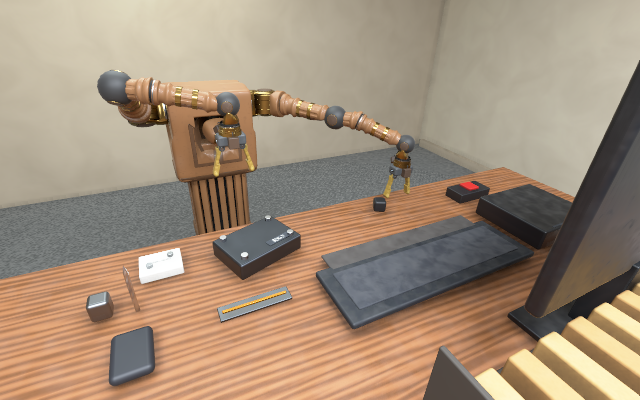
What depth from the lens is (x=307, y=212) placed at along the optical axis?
134.3cm

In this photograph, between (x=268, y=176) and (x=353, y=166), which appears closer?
(x=268, y=176)

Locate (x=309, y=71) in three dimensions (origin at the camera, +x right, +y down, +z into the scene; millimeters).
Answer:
(-107, -1304, 3330)

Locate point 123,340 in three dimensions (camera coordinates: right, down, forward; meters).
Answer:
(-0.456, 0.326, 0.761)

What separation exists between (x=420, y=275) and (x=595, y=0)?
2908mm

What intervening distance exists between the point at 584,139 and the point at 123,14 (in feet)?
12.442

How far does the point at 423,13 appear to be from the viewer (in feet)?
11.847

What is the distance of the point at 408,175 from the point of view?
4.249ft

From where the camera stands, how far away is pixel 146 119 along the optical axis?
3.815 ft

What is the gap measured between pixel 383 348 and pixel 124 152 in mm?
2936

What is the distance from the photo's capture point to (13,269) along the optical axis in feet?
6.808

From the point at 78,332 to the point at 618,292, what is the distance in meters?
1.296

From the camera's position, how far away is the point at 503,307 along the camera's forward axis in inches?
36.60

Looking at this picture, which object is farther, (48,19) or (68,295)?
(48,19)

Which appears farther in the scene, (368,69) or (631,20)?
(368,69)

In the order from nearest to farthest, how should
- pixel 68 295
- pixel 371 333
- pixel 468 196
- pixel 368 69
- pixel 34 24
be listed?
pixel 371 333 < pixel 68 295 < pixel 468 196 < pixel 34 24 < pixel 368 69

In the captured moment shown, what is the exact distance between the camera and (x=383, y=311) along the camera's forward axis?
85.6cm

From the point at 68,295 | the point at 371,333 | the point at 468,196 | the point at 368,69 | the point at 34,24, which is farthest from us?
the point at 368,69

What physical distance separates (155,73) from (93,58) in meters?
0.428

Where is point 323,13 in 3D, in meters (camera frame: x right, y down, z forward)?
(0.033, -1.781, 3.133)

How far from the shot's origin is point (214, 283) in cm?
97.3

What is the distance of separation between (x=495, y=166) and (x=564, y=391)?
11.144 feet

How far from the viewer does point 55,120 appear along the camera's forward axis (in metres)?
2.586
